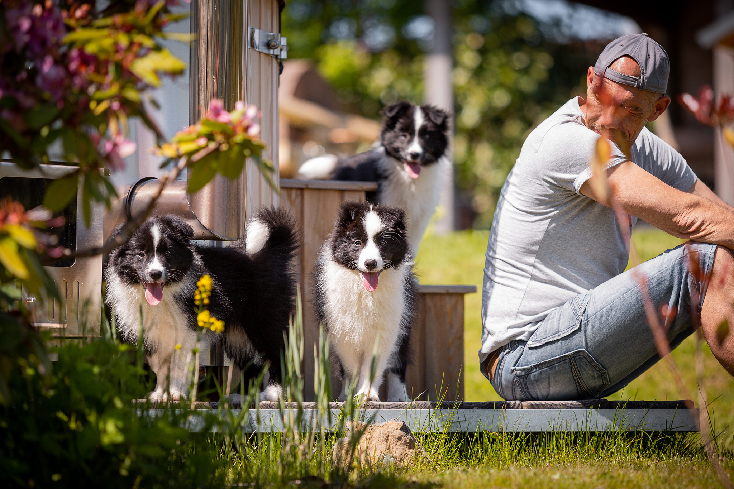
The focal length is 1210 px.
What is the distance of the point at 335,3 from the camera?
31.3m

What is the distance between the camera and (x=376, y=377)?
18.6 ft

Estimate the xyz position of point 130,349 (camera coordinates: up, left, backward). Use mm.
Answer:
(-432, 973, -4988)

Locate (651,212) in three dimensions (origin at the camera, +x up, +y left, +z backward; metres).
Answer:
(0.12, -1.10, -4.68)

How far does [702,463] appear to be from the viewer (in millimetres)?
4750

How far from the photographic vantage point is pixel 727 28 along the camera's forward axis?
12.2 metres

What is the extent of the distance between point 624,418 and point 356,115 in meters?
23.5

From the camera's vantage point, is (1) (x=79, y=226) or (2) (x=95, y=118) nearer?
(2) (x=95, y=118)

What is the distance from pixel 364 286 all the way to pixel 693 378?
5195 mm

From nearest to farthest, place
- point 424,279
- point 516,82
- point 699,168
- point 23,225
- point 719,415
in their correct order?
1. point 23,225
2. point 719,415
3. point 424,279
4. point 699,168
5. point 516,82

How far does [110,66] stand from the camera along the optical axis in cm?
294

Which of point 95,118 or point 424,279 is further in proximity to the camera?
point 424,279

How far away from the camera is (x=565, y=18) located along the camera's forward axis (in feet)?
86.4

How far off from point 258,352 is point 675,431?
195 centimetres

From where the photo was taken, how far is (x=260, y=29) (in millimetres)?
5848

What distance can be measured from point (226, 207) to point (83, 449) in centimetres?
241

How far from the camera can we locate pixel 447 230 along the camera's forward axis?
18.9 metres

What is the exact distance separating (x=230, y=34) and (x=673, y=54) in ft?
51.1

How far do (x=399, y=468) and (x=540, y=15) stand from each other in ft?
75.0

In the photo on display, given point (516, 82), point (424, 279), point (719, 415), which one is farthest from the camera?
point (516, 82)

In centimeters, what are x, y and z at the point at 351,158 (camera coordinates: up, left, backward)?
(63, 12, -891)

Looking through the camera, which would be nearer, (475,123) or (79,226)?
(79,226)

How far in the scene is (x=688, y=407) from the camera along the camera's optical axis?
5.24 m
